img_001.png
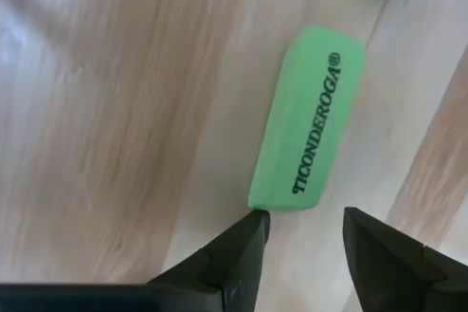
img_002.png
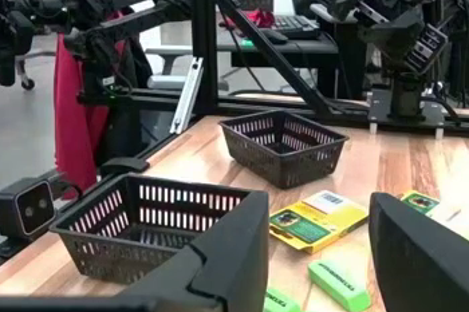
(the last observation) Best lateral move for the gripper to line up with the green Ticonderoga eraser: right.
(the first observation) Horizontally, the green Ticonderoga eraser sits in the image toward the right.
